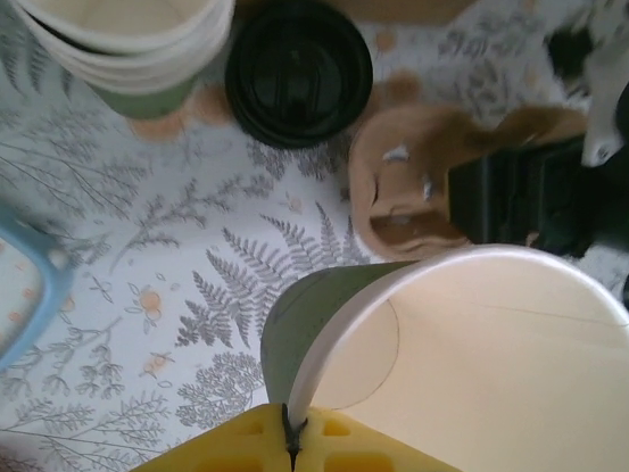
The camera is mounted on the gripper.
Prompt: I'd like to know the width of the lid at [298, 77]. Measure in metres. Return JSON.
Response: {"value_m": 0.101}

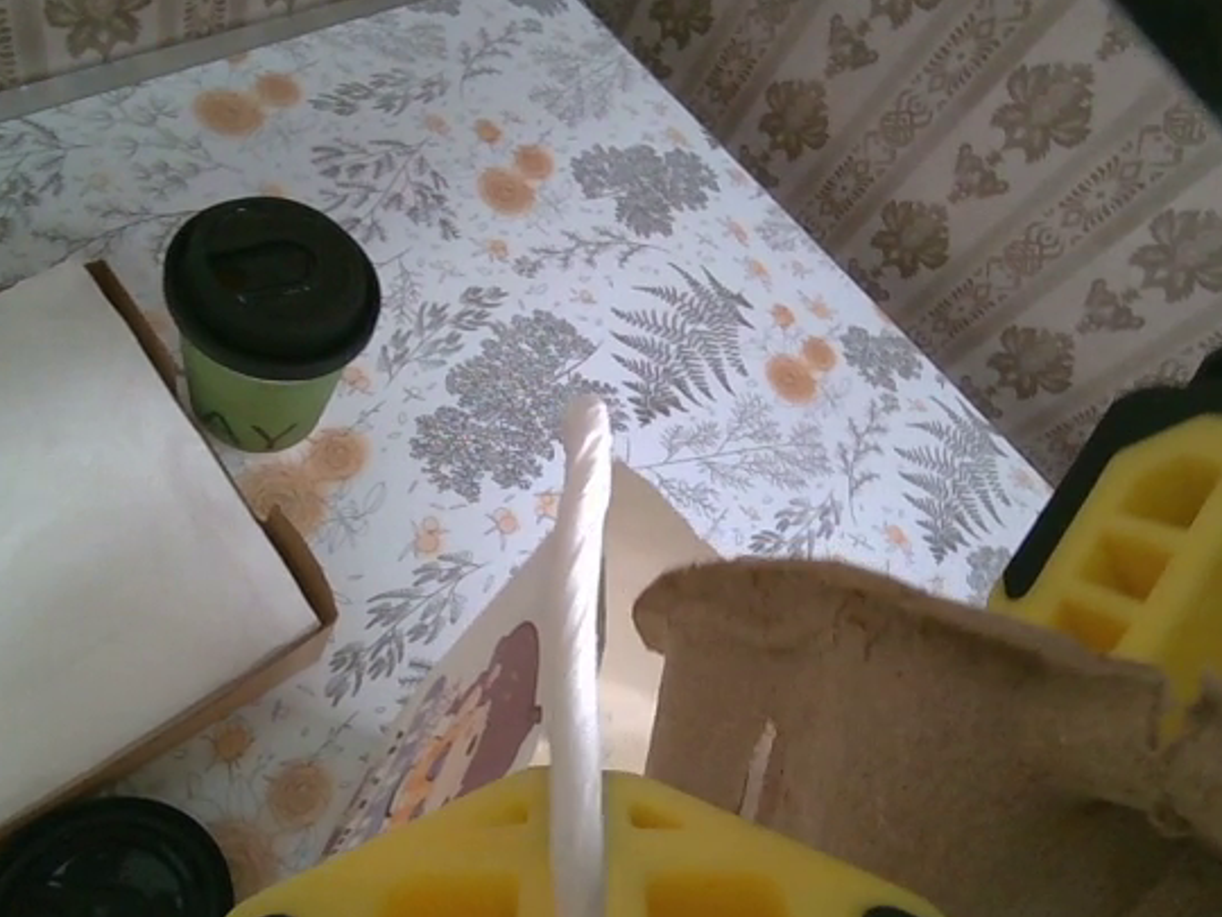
Prompt: I'd like to know the width of the round black lid at [270, 286]. Measure in metres. Return JSON.
Response: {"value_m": 0.086}

